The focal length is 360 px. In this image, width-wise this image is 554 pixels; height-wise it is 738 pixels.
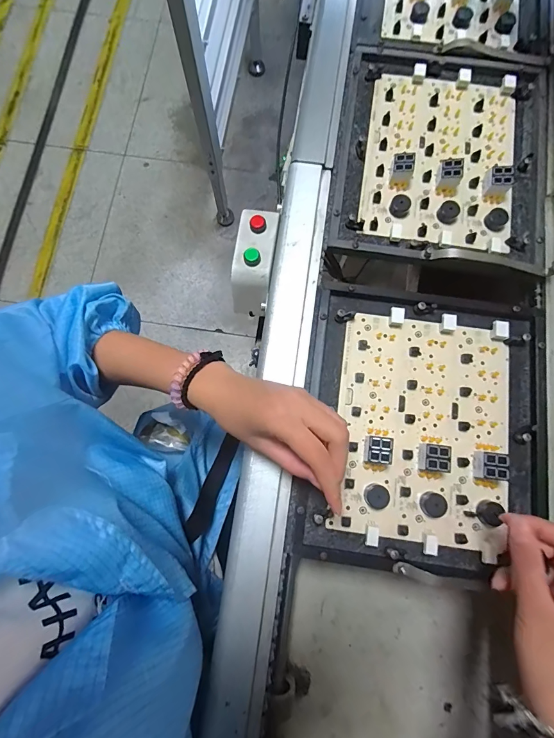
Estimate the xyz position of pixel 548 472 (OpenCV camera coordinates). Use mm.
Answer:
(260, 99, 342)

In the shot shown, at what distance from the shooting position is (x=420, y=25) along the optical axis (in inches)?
17.55

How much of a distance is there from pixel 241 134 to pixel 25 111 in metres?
0.79

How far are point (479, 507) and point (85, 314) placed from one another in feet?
1.40

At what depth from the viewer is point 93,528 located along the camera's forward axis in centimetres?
22.6

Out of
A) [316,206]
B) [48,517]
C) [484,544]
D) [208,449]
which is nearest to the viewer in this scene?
[48,517]

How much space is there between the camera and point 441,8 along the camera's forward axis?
0.45 m

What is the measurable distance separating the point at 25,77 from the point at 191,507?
5.703 feet

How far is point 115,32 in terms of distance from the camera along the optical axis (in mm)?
1325

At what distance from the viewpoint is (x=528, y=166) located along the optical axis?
1.349 ft

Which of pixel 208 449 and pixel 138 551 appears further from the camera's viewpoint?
pixel 208 449

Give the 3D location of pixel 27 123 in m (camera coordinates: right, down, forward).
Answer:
(-0.899, -0.885, 1.287)

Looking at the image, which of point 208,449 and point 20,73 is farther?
point 20,73

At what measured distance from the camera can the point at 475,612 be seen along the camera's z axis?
16.00 inches

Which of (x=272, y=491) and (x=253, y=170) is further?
(x=253, y=170)

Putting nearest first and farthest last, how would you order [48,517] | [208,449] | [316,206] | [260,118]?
1. [48,517]
2. [316,206]
3. [208,449]
4. [260,118]

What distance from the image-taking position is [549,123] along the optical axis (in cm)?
41.7

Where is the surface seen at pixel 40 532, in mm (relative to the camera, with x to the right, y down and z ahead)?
(-133, 92, 201)

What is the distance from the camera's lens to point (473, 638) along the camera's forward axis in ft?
1.33

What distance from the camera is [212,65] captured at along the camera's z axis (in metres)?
0.81

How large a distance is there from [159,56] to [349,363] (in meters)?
1.52

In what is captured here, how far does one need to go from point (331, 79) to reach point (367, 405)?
1.276 ft

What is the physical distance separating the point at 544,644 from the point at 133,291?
1208mm
